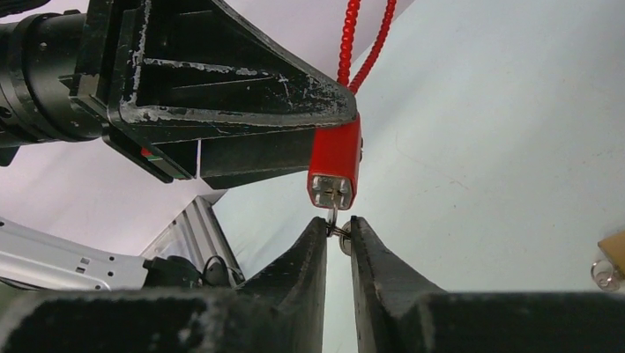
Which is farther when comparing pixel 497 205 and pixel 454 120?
pixel 454 120

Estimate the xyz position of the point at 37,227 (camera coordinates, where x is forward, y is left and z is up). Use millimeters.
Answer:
(711, 493, -92)

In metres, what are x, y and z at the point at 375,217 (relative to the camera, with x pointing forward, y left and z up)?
(0.503, -0.085, -0.055)

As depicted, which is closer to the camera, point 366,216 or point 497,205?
point 497,205

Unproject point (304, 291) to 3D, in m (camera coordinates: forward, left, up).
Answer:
(0.077, 0.002, -0.023)

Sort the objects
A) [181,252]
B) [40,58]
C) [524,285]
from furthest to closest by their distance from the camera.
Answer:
[181,252] > [524,285] > [40,58]

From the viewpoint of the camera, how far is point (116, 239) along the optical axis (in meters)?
0.786

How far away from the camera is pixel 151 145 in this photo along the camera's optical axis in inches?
6.11

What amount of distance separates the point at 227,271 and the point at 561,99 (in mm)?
515

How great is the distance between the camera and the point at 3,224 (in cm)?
41.5

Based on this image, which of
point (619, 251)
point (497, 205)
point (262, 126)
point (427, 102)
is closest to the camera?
point (262, 126)

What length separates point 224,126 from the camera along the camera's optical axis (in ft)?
0.463

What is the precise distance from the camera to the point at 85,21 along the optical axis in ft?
0.492

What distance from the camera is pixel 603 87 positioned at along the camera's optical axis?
0.409 m

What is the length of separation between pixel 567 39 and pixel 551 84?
0.256 feet

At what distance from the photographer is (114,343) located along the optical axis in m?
0.033

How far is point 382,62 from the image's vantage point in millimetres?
688

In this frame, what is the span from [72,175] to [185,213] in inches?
8.17

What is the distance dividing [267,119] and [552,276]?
1.096ft

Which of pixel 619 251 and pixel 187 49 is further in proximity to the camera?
pixel 619 251

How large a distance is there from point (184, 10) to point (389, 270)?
135 mm

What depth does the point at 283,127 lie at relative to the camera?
0.470 ft

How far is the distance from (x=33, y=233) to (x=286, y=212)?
32.0cm
